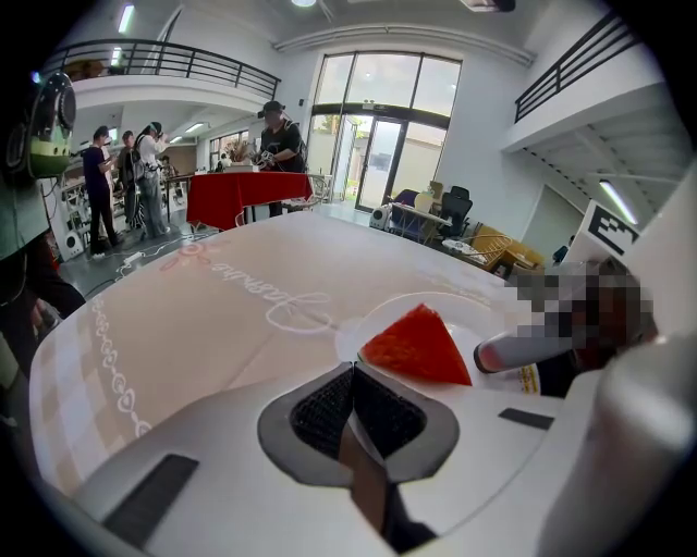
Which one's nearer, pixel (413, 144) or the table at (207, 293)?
table at (207, 293)
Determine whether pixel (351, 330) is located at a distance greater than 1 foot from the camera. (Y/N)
N.
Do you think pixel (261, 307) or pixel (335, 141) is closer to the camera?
pixel (261, 307)
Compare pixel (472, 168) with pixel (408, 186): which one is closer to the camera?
pixel (472, 168)
